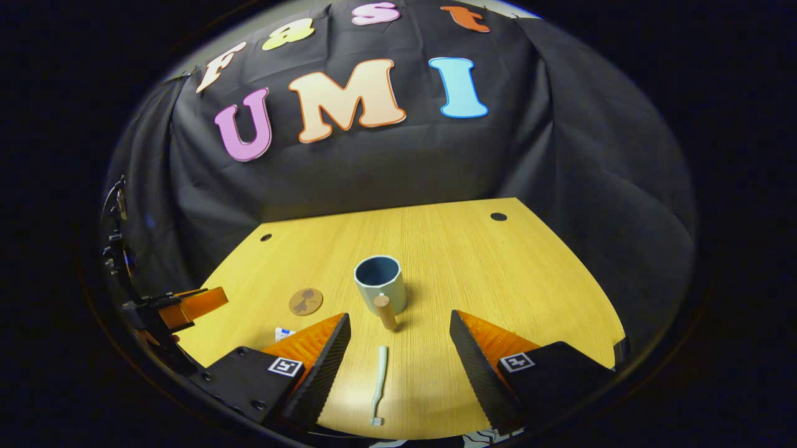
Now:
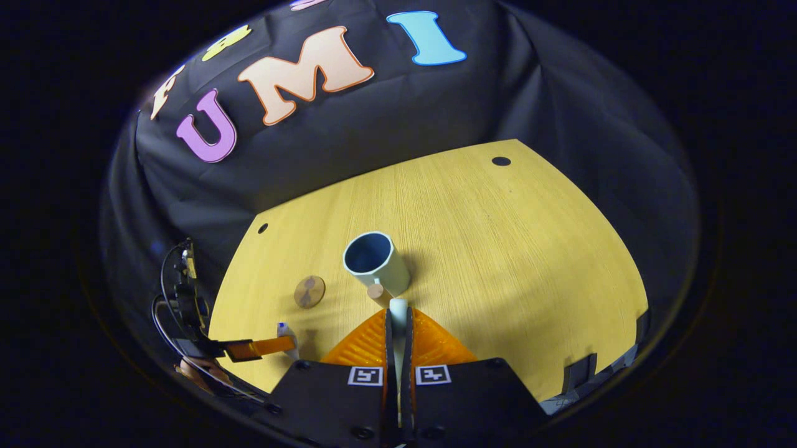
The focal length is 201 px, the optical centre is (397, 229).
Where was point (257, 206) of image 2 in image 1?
[265, 216]
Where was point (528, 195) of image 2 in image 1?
[518, 246]
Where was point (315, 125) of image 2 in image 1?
[343, 153]
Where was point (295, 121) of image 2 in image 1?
[326, 145]
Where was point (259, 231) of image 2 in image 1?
[261, 239]
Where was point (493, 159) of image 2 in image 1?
[491, 214]
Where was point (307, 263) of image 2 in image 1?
[308, 277]
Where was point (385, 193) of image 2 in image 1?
[391, 230]
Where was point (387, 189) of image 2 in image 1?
[394, 227]
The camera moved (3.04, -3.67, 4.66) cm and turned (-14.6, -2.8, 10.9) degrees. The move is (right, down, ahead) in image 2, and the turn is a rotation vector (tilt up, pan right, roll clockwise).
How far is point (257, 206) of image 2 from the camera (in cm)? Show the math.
In image 1: (265, 216)
Lens distortion: too large to triangulate
Depth ≈ 68.8 cm
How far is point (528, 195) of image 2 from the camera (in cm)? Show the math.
In image 1: (518, 246)
Lens distortion: too large to triangulate
Depth ≈ 34.6 cm
